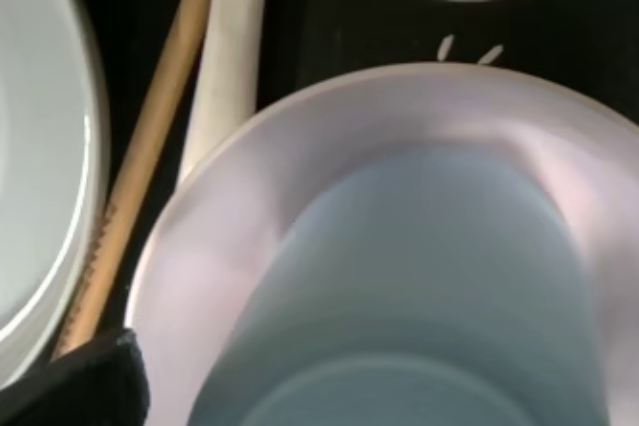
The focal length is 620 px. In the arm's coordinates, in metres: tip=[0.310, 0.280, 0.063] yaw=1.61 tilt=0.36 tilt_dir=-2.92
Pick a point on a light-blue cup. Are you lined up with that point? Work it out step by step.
Light-blue cup: at (407, 375)
Spot straight below the gripper: (411, 364)
Gap right in the image ≈ 0.001 m
Gap up in the image ≈ 0.006 m
Image right, in the arm's axes = (cos(yaw), sin(yaw)) = (cos(1.61), sin(1.61)) = (-0.039, 0.999)
Image up, in the arm's axes = (-sin(yaw), cos(yaw)) = (-0.999, -0.039)
Move = gap right × image right + gap up × image up = 0.001 × (-0.039, 0.999) + 0.006 × (-0.999, -0.039) = (-0.006, 0.001) m
New position = tip + move = (0.310, 0.280) + (-0.006, 0.001) = (0.304, 0.281) m
Length of the move = √((-0.006)² + 0.001²) = 0.006 m
Lined up (within 0.02 m)? 0.006 < 0.02, so yes
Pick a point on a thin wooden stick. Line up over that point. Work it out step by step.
Thin wooden stick: at (185, 35)
Spot straight below the gripper: (411, 364)
Gap right in the image ≈ -0.062 m
Gap up in the image ≈ 0.055 m
Image right, in the arm's axes = (cos(yaw), sin(yaw)) = (cos(1.61), sin(1.61)) = (-0.039, 0.999)
Image up, in the arm's axes = (-sin(yaw), cos(yaw)) = (-0.999, -0.039)
Move = gap right × image right + gap up × image up = -0.062 × (-0.039, 0.999) + 0.055 × (-0.999, -0.039) = (-0.053, -0.064) m
New position = tip + move = (0.310, 0.280) + (-0.053, -0.064) = (0.257, 0.216) m
Length of the move = √((-0.053)² + (-0.064)²) = 0.083 m
Lined up to begin with (within 0.02 m)? 0.083 ≥ 0.02, so no
